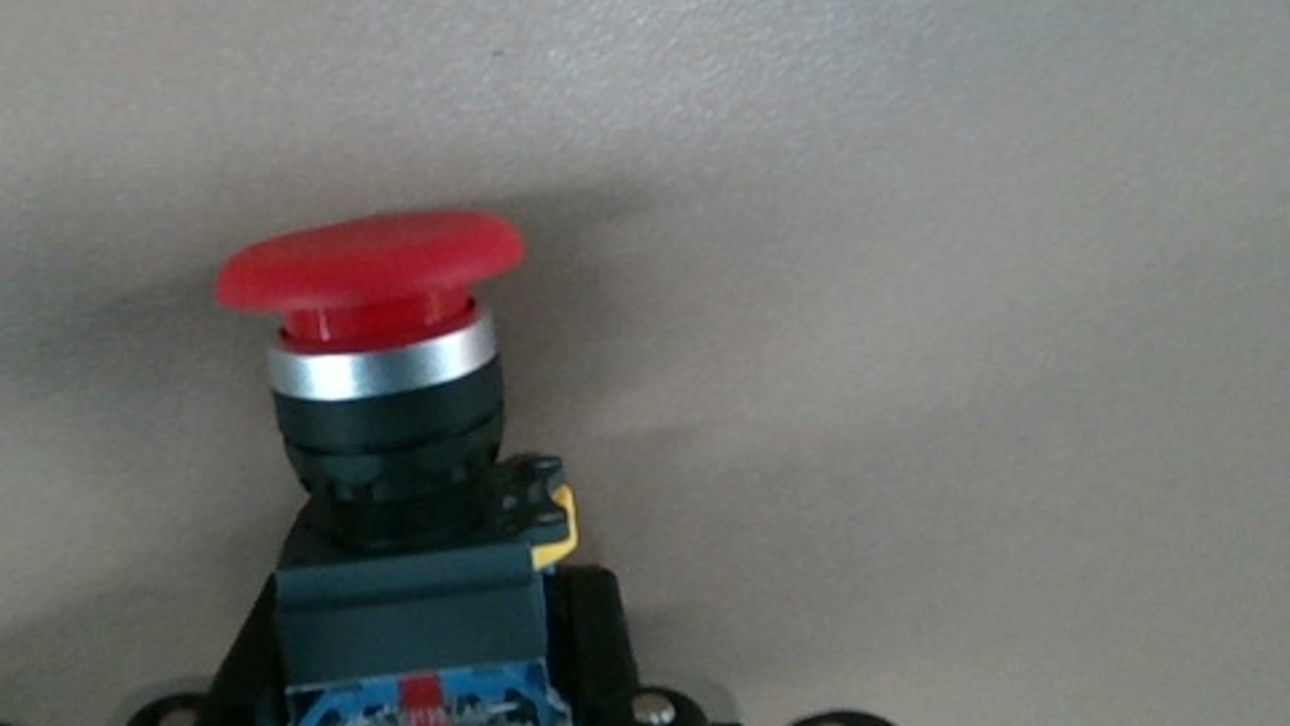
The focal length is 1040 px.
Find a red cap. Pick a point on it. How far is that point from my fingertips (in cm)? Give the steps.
Where the fingertips would meet: pixel (440, 625), depth: about 16.4 cm
Red cap: pixel (380, 280), depth: about 12.9 cm
Forward = object depth - fingertip depth = 12.9 - 16.4 = -3.5 cm
Right of the fingertips: about -0.5 cm
Down from the fingertips: about -5.5 cm
Total distance = sqrt(forward^2 + right^2 + down^2) = sqrt((-3.5)^2 + (-0.5)^2 + (-5.5)^2) = 6.5 cm
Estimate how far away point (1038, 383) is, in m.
0.157
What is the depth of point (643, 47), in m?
0.150
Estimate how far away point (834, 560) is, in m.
0.160
